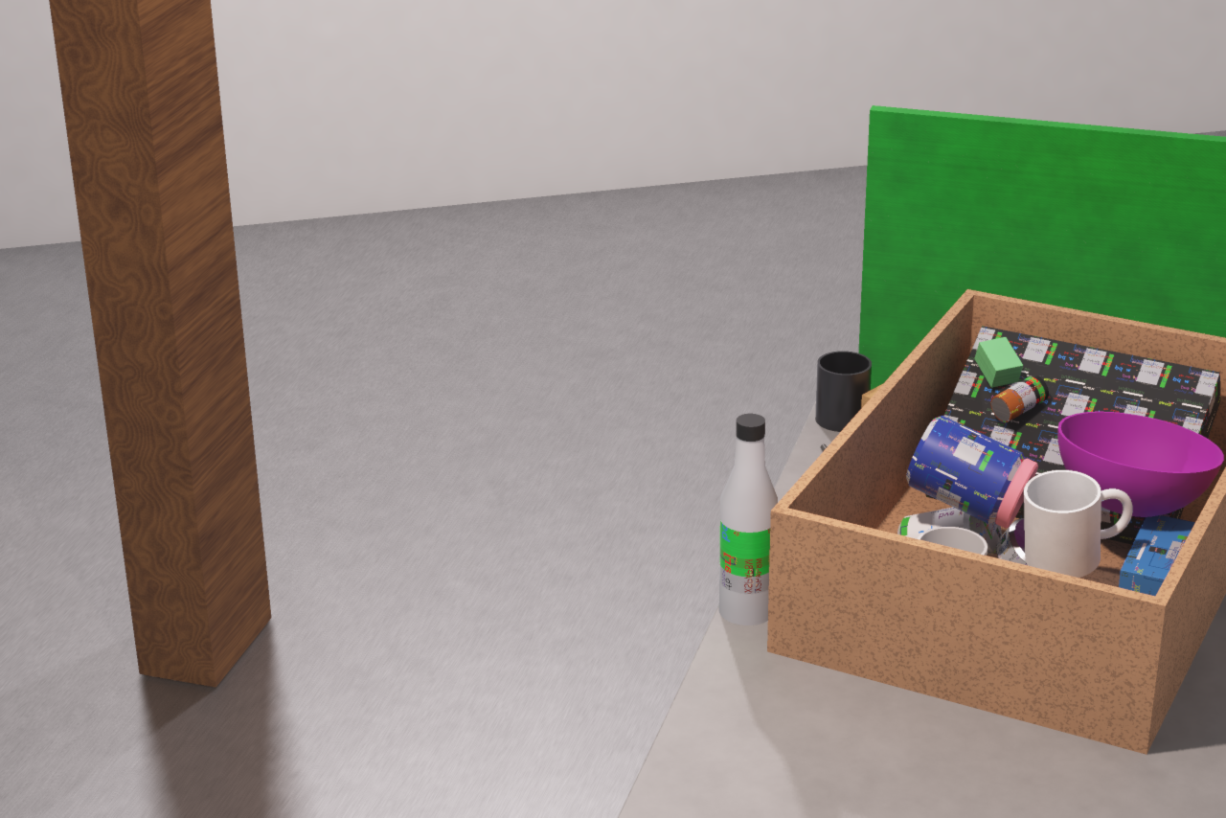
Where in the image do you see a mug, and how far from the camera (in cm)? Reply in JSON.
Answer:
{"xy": [841, 388], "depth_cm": 267.1}

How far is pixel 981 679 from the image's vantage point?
7.083ft

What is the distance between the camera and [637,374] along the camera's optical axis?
185.05 inches

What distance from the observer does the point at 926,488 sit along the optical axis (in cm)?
231.0

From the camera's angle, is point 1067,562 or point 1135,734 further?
point 1067,562

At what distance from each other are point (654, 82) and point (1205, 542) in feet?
11.642

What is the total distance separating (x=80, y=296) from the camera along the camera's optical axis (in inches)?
200.46

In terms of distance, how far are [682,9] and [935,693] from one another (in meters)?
3.527

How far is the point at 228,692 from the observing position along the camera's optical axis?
3658 millimetres

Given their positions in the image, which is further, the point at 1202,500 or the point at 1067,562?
the point at 1202,500

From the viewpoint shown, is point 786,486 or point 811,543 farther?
point 786,486

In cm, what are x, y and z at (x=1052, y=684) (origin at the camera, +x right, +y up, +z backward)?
(42.8, -26.8, -212.2)

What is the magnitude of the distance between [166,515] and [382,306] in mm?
1560

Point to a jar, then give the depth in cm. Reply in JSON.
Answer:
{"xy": [970, 471], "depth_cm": 227.8}

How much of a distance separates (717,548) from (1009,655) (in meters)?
1.931

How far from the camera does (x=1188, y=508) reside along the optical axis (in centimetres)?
251.8

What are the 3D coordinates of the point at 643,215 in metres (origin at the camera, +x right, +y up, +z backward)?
(0.076, 0.487, -5.490)

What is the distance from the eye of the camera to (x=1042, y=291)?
3.003 meters

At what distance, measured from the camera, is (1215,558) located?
2246 mm
